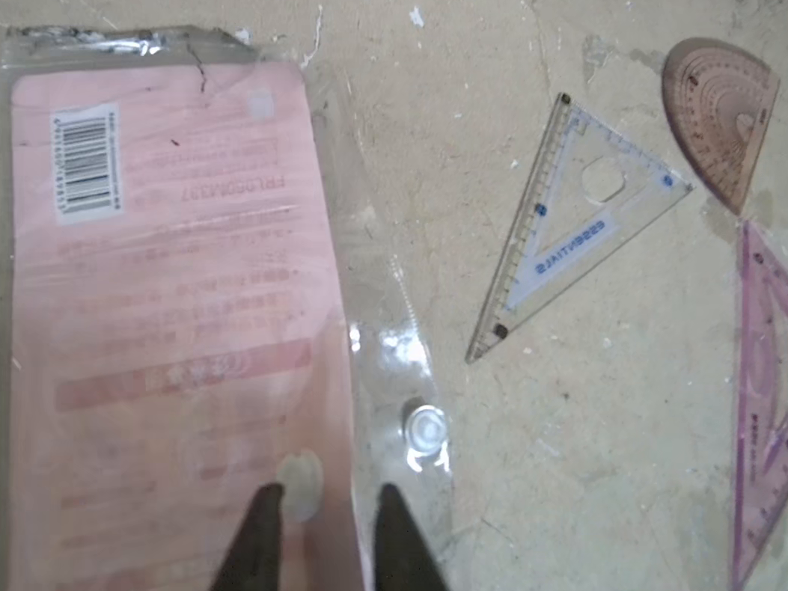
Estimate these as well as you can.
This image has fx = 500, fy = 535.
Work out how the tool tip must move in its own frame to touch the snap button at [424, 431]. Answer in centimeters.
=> 2.7 centimeters right, 2.5 centimeters down and 4.3 centimeters forward
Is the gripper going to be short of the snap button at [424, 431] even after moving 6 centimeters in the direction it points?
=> no
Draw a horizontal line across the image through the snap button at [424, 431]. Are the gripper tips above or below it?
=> below
